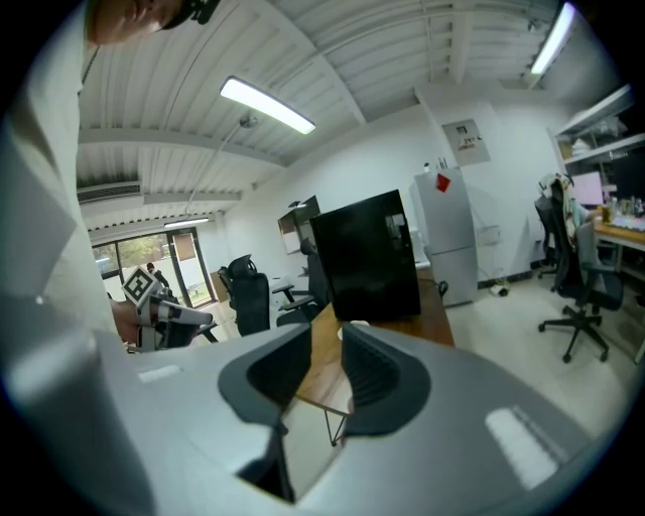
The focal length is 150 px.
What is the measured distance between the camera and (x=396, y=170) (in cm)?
187.5

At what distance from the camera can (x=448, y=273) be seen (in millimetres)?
1355

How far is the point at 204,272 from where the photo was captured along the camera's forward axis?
4230mm

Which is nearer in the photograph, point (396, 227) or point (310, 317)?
point (396, 227)

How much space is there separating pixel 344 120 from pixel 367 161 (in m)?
0.80

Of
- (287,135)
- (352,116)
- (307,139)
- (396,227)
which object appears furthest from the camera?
(307,139)

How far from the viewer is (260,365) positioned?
6.3 centimetres

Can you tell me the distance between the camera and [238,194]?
3.75 m

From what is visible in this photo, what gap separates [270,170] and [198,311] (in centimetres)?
356.3

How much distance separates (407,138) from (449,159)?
68.5cm

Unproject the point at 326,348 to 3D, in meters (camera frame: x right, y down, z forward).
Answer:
(0.007, 0.350, 0.505)

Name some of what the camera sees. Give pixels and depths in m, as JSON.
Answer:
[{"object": "table", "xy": [320, 371], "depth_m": 0.398}]

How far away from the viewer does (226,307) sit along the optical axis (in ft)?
12.43

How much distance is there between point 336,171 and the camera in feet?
7.71

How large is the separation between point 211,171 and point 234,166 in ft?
1.56

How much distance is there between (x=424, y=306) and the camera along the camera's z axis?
55.9cm

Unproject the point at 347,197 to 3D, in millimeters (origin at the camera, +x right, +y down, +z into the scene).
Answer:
(372, -910, 2344)

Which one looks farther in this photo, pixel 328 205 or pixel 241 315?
pixel 328 205
